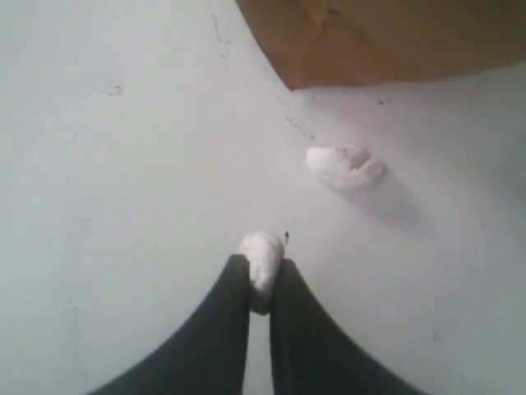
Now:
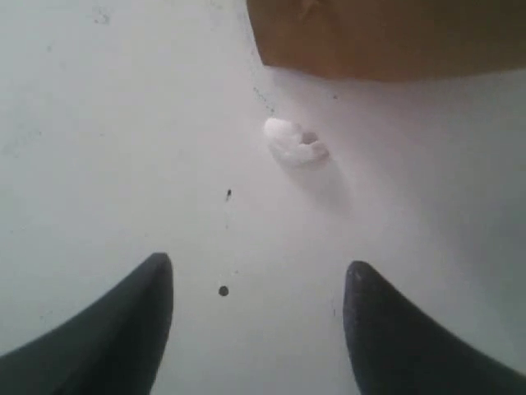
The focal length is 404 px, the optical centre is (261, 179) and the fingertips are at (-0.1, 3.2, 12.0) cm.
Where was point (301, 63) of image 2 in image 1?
[329, 80]
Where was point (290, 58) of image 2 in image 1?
[316, 78]
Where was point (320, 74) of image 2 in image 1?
[355, 84]
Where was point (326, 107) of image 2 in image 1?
[373, 117]
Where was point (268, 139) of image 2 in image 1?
[313, 172]
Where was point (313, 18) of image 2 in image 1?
[330, 31]
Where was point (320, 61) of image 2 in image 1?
[349, 74]
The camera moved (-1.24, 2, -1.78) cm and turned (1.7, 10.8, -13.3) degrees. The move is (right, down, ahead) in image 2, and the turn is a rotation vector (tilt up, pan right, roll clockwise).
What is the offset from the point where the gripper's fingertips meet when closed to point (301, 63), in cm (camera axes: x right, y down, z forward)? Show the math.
Same point in image 1: (329, 80)
Lens distortion: small
Without the rotation = (329, 80) rotated by (-1.7, -10.8, 13.3) degrees = (272, 103)
Parallax in y = 103 - 63 = 40 px
Pixels from centre = 103 - 179 = -76 px
Depth = (focal length · move down - pixels from centre · move ahead) / parallax = (404 · 2 - (-76) · (-1.78)) / 40 = (808 - 135.28) / 40 = 672.72 / 40 = 16.8 cm
Right of the camera = (x - centre x) · depth / focal length = (301 - 261) · 16.8 / 404 = 1.7 cm
Down from the camera = (y - centre y) · depth / focal length = (63 - 179) · 16.8 / 404 = -4.8 cm
From the fingertips = (right, down, depth) - fingertips = (1.7, -4.8, 16.8) - (-0.1, 3.2, 12.0) = (1.8, -8.0, 4.8) cm
Between the fingers? no
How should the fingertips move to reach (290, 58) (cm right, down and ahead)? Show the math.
Same point in image 1: (316, 78)
Lens distortion: small
Without the rotation = (316, 78) rotated by (-1.7, -10.8, 13.3) degrees = (260, 98)
Parallax in y = 98 - 58 = 40 px
Pixels from centre = 98 - 179 = -81 px
Depth = (focal length · move down - pixels from centre · move ahead) / parallax = (404 · 2 - (-81) · (-1.78)) / 40 = (808 - 144.18) / 40 = 663.82 / 40 = 16.6 cm
Right of the camera = (x - centre x) · depth / focal length = (290 - 261) · 16.6 / 404 = 1.2 cm
Down from the camera = (y - centre y) · depth / focal length = (58 - 179) · 16.6 / 404 = -5.0 cm
From the fingertips = (right, down, depth) - fingertips = (1.2, -5.0, 16.6) - (-0.1, 3.2, 12.0) = (1.3, -8.2, 4.6) cm
Between the fingers? no
